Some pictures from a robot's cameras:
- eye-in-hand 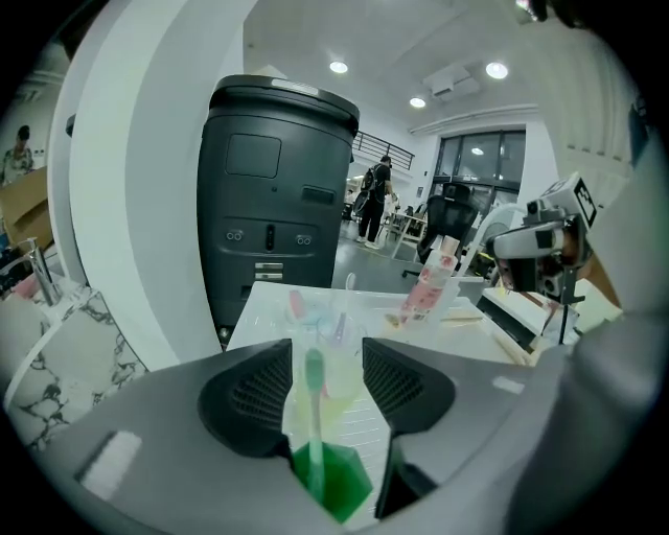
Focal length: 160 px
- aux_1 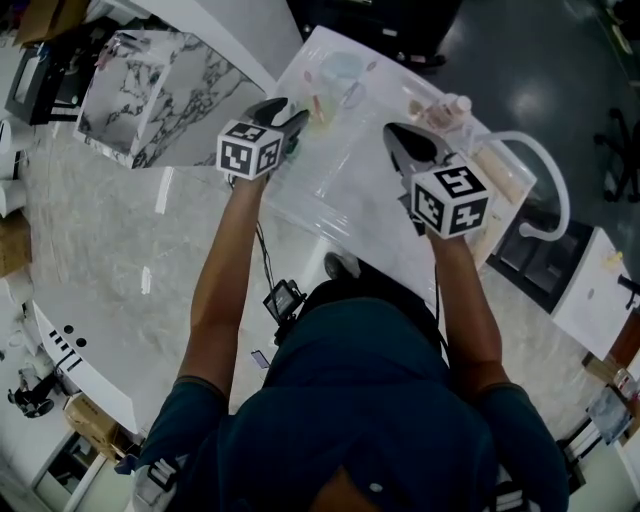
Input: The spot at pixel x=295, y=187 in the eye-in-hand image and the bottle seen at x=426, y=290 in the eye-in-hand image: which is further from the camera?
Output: spot at pixel x=295, y=187 in the eye-in-hand image
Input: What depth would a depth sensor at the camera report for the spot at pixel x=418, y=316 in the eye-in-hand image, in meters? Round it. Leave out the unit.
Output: 0.33
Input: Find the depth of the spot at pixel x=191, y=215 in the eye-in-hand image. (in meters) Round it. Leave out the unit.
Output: 0.32
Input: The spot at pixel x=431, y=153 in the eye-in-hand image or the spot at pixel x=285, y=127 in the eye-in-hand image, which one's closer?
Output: spot at pixel x=285, y=127 in the eye-in-hand image
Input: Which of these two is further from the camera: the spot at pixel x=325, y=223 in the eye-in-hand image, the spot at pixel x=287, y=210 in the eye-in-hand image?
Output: spot at pixel x=325, y=223 in the eye-in-hand image
